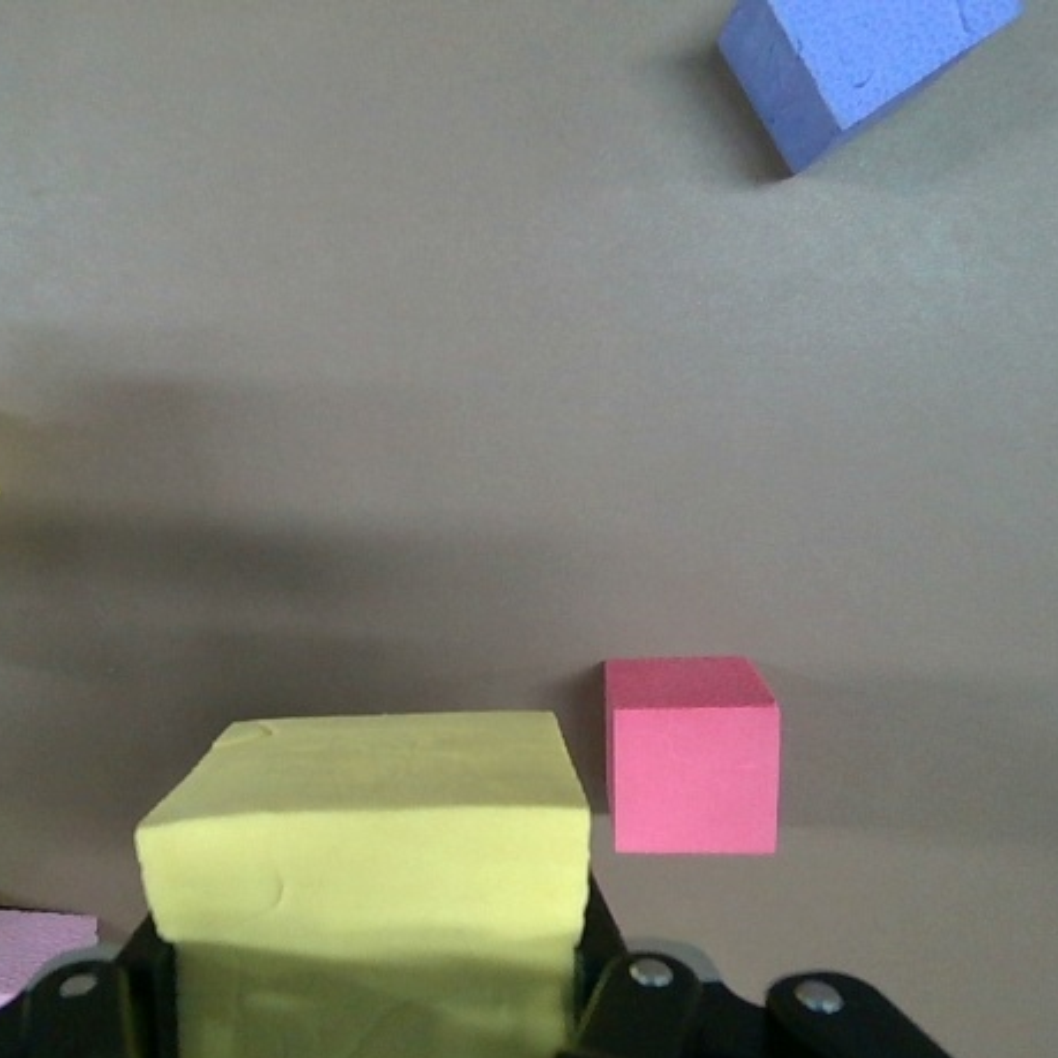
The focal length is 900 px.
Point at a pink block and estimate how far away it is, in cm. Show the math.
Pixel: (690, 720)
Edges: (691, 660), (691, 851)
Size in the image = 851 - 660 = 191 px
Real size ~ 7.6 cm
Distance from the camera = focal length * real size / size in the image = 900 * 7.6 / 191 = 35.8 cm
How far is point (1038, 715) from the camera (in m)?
0.368
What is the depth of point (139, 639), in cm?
41.3
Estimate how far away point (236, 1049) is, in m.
0.124
